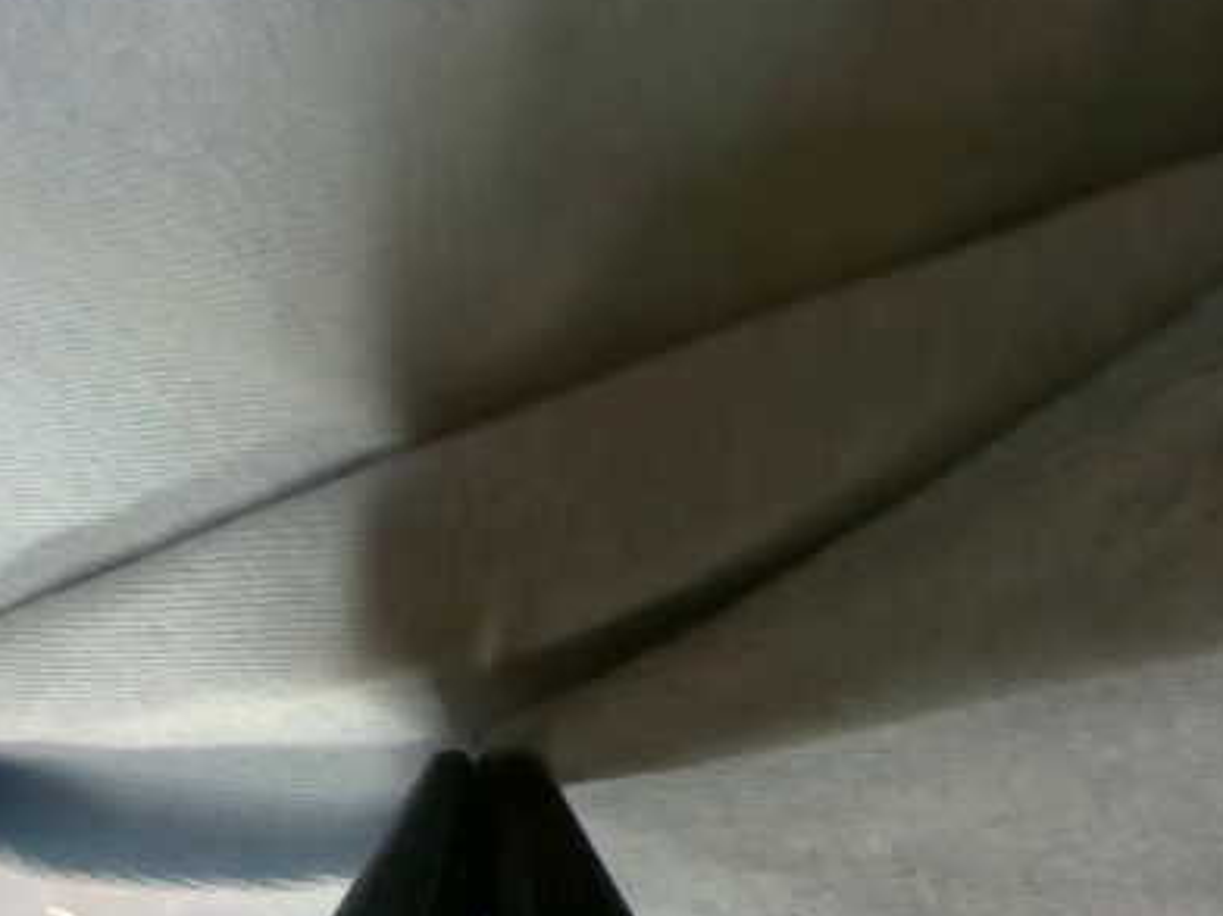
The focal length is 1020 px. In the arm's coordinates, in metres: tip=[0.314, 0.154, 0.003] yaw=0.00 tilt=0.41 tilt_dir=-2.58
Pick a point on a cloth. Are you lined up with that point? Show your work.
Cloth: pixel (683, 332)
Where the gripper would land: (513, 730)
Error right in the picture ~ 0.011 m
Error up in the picture ~ 0.047 m
Picture right, in the arm's axes = (cos(yaw), sin(yaw)) = (cos(0.00), sin(0.00)) = (1.000, 0.000)
Picture up, in the arm's axes = (-sin(yaw), cos(yaw)) = (0.000, 1.000)
Move = error right * picture right + error up * picture up = 0.011 * (1.000, 0.000) + 0.047 * (0.000, 1.000) = (0.011, 0.047) m
Target = tip + move = (0.314, 0.154) + (0.011, 0.047) = (0.325, 0.201) m
Distance to move = sqrt(0.011**2 + 0.047**2) = 0.048 m
Lined up (within 0.02 m)? 0.048 >= 0.02, so no
